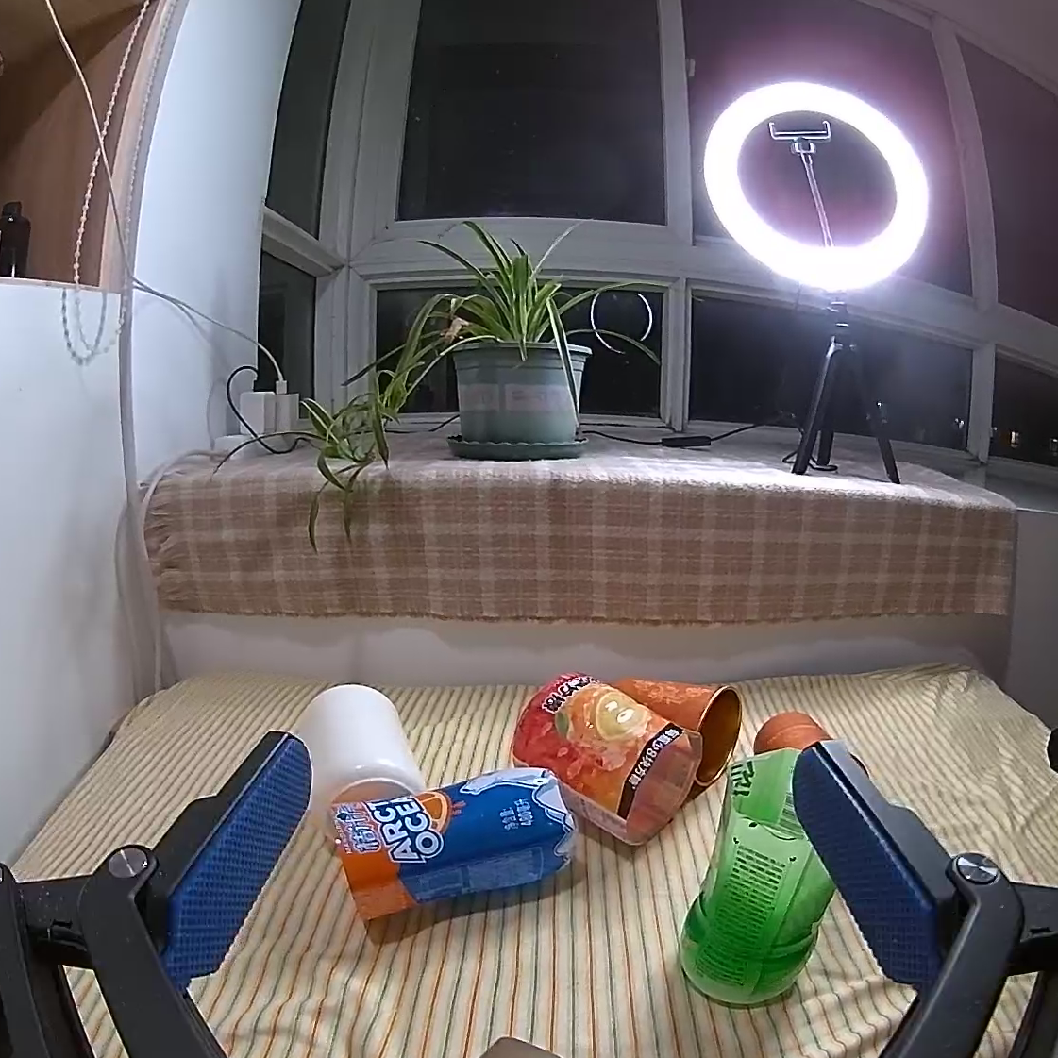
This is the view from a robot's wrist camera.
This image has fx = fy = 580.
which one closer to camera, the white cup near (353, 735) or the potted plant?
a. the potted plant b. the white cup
b
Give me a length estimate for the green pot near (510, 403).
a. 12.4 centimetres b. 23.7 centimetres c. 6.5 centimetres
a
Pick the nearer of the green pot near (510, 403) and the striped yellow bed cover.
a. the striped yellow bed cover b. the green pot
a
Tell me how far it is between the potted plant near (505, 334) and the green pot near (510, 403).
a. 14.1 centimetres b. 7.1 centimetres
b
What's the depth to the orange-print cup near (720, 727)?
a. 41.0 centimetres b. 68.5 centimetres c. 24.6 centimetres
a
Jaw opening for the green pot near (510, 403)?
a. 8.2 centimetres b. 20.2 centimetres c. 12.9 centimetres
a
